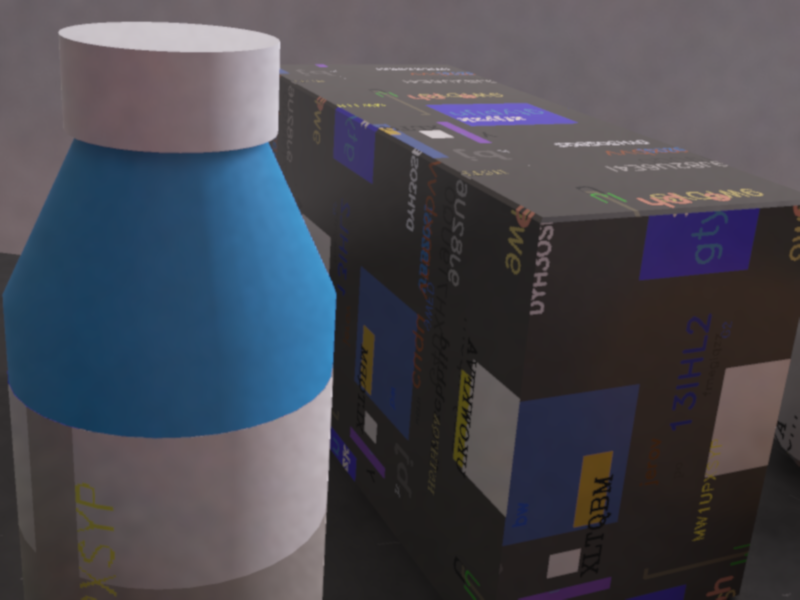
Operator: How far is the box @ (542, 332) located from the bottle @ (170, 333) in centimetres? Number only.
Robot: 7.5
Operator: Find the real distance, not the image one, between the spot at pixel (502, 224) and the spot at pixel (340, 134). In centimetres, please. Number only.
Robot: 8.2
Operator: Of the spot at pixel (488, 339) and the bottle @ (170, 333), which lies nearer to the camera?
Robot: bottle @ (170, 333)
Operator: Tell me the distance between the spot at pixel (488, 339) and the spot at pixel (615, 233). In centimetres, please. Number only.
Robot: 3.2
